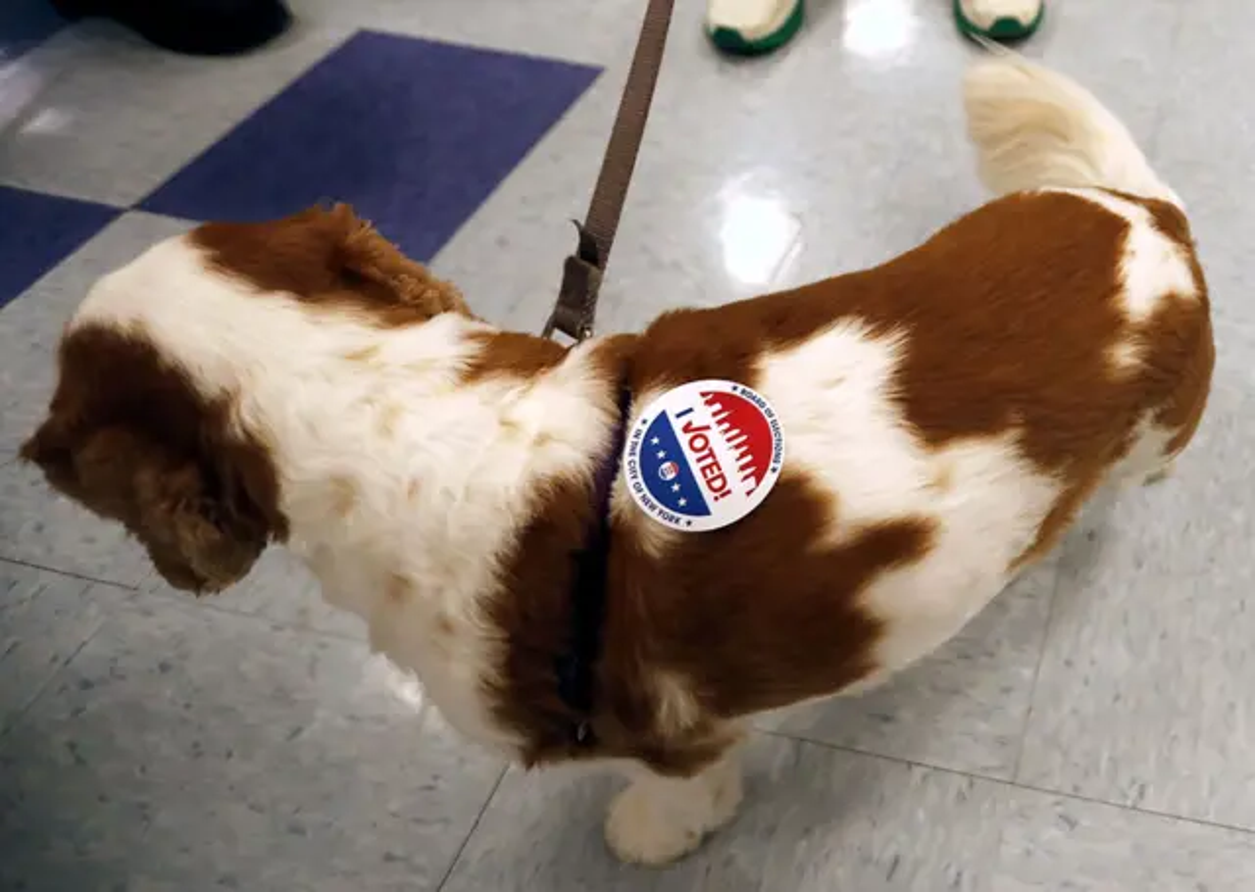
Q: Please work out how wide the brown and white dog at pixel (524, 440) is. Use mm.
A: 233 millimetres.
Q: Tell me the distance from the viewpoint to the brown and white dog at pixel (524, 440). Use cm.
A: 78 centimetres.
